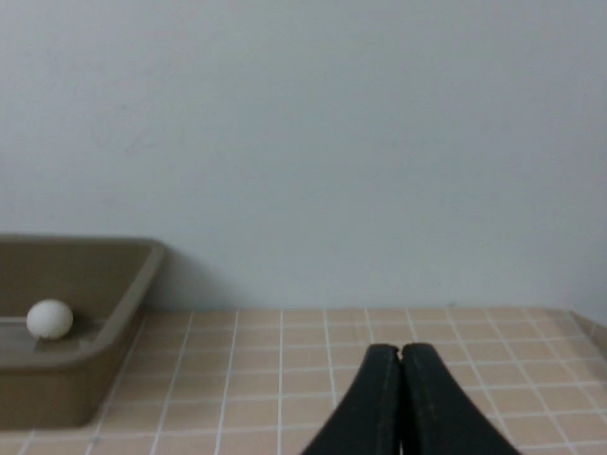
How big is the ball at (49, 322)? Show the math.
True span ~ 3.9 cm
Edge pixels: (49, 299), (49, 339)
Apparent span = 339 - 299 = 40 px
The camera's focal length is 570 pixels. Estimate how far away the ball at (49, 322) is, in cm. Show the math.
Depth = focal length * true span / apparent span = 570 * 3.9 / 40 = 55.6 cm
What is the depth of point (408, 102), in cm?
58.3
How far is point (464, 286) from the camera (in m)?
0.682
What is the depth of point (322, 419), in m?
0.493
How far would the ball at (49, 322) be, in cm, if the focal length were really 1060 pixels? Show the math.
Depth = focal length * true span / apparent span = 1060 * 3.9 / 40 = 103.3 cm
